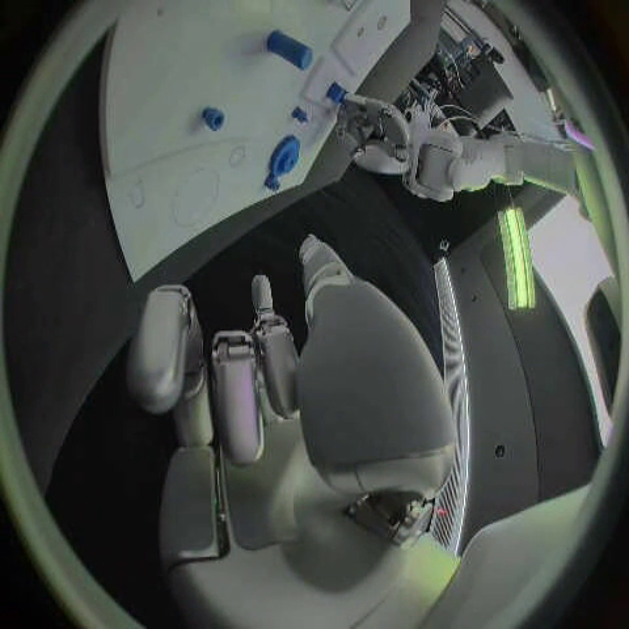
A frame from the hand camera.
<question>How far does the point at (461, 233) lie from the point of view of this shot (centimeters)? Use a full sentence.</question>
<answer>Looking through the camera, the point at (461, 233) is about 202.7 cm away.</answer>
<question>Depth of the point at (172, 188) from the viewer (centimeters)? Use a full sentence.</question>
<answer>From the lens, the point at (172, 188) is about 12.2 cm away.</answer>
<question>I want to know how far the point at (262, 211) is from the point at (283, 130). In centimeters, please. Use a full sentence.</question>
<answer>The point at (262, 211) and the point at (283, 130) are 17.8 cm apart.</answer>
